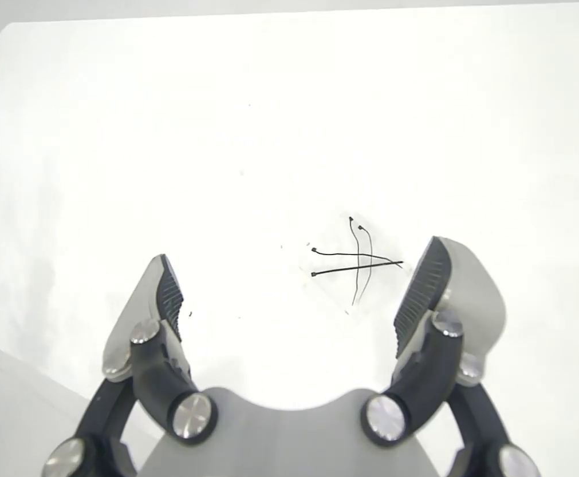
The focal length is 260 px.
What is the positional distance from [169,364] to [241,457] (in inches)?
1.29

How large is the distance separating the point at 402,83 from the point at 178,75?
268mm

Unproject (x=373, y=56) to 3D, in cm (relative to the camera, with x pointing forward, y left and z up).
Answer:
(24.8, -8.3, 18.0)

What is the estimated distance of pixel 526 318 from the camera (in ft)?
0.752

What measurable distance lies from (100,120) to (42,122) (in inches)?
4.86

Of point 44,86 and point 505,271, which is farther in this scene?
point 44,86

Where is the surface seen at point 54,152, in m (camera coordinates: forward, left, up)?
(0.407, 0.371, 0.135)

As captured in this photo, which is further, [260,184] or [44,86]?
[44,86]

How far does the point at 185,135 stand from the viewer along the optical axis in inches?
12.91

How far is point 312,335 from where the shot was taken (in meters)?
0.298

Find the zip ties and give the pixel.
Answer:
[362,263]

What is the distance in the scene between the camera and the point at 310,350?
300mm

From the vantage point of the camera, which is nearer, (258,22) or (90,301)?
(258,22)

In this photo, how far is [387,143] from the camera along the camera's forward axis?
252mm

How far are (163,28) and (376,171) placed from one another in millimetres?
321

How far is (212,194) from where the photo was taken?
32.4 centimetres

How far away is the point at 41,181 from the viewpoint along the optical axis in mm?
423

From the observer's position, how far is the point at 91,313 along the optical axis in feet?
1.352
